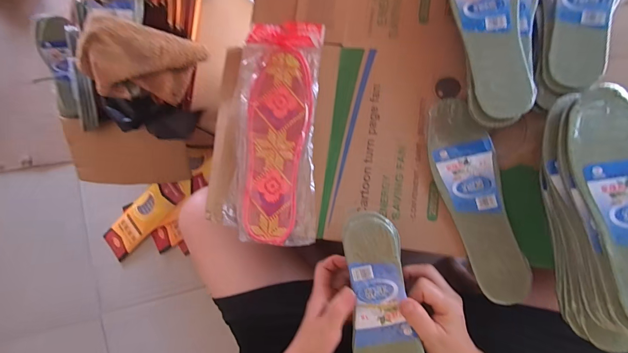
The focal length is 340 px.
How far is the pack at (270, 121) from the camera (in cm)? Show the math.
Edges: (282, 23), (271, 244)
Real span: about 30.1 cm
Span in pixels = sqrt((282 - 271)^2 + (244 - 23)^2) = 221 px
Depth = focal length * real span / span in pixels = 340 * 30.1 / 221 = 46.3 cm
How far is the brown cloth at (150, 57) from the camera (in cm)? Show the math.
Edges: (77, 45), (190, 82)
Real span: about 22.6 cm
Span in pixels = sqrt((190 - 77)^2 + (82 - 45)^2) = 119 px
Depth = focal length * real span / span in pixels = 340 * 22.6 / 119 = 64.6 cm
